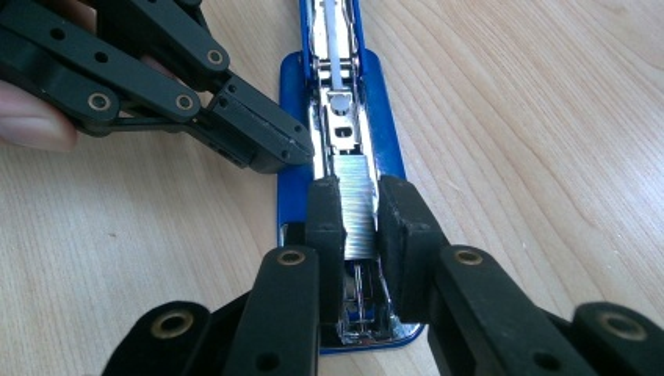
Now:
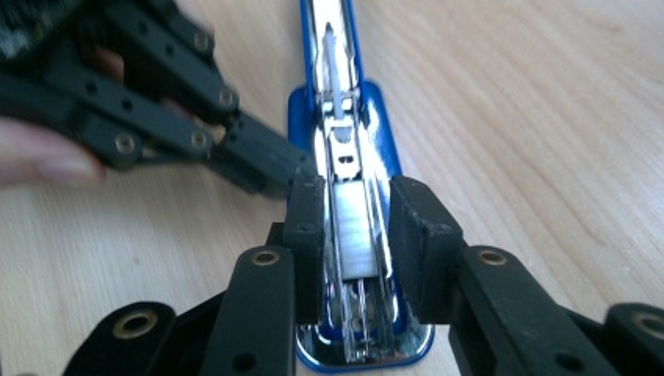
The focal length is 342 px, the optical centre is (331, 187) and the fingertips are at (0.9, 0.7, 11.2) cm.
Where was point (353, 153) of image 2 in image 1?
[350, 124]
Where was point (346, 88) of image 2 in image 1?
[345, 55]
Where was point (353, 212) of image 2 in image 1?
[351, 188]
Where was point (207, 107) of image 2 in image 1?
[193, 66]
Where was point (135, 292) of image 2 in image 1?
[111, 267]
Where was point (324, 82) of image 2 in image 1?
[321, 47]
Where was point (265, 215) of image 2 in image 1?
[254, 188]
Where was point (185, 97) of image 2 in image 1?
[168, 55]
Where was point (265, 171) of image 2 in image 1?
[256, 141]
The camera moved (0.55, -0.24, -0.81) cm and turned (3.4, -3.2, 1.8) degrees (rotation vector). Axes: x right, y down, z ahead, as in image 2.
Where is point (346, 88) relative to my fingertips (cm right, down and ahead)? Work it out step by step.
Match in image 1: (345, 55)
Lens distortion: small
Corrected for the turn = (345, 55) rotated by (-3.4, 3.2, -1.8) degrees = (360, 77)
Shift in x = 360 - 346 = 14 px
Pixels from centre = 360 - 331 = 29 px
Depth = (focal length · move right - pixels from centre · move ahead) / shift = (342 · 0.55 - 29 · (-0.81)) / 14 = (188.1 - (-23.49)) / 14 = 211.59 / 14 = 15.1 cm
Right of the camera = (x - centre x) · depth / focal length = (346 - 331) · 15.1 / 342 = 0.7 cm
Down from the camera = (y - centre y) · depth / focal length = (88 - 187) · 15.1 / 342 = -4.4 cm
Offset = (right, down, depth) - fingertips = (0.7, -4.4, 15.1) - (0.9, 0.7, 11.2) = (-0.2, -5.1, 3.9) cm
Would the fingertips close on that exact spot? no
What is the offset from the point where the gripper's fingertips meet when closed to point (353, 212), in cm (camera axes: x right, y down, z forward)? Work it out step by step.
Match in image 1: (351, 188)
Lens distortion: small
Corrected for the turn = (351, 188) rotated by (-3.4, 3.2, -1.8) degrees = (371, 207)
Shift in x = 371 - 353 = 18 px
Pixels from centre = 371 - 331 = 40 px
Depth = (focal length · move right - pixels from centre · move ahead) / shift = (342 · 0.55 - 40 · (-0.81)) / 18 = (188.1 - (-32.4)) / 18 = 220.5 / 18 = 12.2 cm
Right of the camera = (x - centre x) · depth / focal length = (353 - 331) · 12.2 / 342 = 0.8 cm
Down from the camera = (y - centre y) · depth / focal length = (212 - 187) · 12.2 / 342 = 0.9 cm
Offset = (right, down, depth) - fingertips = (0.8, 0.9, 12.2) - (0.9, 0.7, 11.2) = (-0.1, 0.2, 1.0) cm
Would the fingertips close on that exact spot? maybe
